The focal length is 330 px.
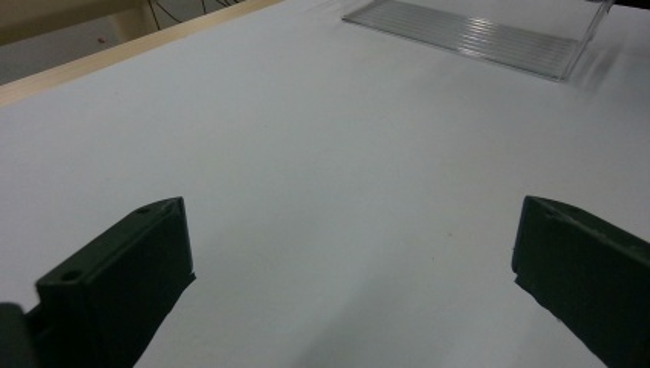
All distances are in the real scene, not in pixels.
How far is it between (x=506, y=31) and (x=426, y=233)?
0.300 metres

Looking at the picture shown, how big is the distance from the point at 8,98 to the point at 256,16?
10.52 inches

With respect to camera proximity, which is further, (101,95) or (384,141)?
(101,95)

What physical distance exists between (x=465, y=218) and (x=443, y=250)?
0.029 metres

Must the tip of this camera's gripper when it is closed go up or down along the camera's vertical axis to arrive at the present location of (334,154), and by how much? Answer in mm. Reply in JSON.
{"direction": "up", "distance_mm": 29}

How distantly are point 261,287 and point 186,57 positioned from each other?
0.276 meters

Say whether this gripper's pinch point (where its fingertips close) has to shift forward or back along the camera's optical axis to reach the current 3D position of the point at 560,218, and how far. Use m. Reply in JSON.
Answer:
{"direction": "back", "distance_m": 0.043}

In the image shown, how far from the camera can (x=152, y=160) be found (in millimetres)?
238

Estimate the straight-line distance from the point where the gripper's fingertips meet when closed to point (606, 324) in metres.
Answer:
0.070

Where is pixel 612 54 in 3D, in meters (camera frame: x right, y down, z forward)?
(0.298, -0.135, 0.343)

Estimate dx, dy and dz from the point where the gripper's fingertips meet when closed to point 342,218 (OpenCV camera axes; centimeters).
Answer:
(0.1, 1.3, 8.9)

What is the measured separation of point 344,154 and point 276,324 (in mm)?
127

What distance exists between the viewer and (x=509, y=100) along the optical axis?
0.288 m

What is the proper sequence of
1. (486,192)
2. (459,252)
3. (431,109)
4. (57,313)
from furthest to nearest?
(431,109) → (486,192) → (459,252) → (57,313)

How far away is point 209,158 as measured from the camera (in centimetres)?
23.9

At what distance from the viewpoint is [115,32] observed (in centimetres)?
177.6

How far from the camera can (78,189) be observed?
0.717 feet

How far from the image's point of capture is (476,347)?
15.2cm

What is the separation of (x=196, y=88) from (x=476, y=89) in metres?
0.254

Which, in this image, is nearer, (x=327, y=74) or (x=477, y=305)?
(x=477, y=305)

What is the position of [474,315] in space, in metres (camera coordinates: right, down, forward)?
(0.073, 0.064, 0.162)

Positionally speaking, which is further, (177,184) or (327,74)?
(327,74)

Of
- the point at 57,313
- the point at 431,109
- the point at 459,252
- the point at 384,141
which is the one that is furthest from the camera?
the point at 431,109

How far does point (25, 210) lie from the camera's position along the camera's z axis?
20.6 cm

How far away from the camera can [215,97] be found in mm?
293

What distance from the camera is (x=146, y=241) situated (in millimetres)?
73

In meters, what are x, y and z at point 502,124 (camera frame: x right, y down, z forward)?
(0.141, -0.047, 0.265)
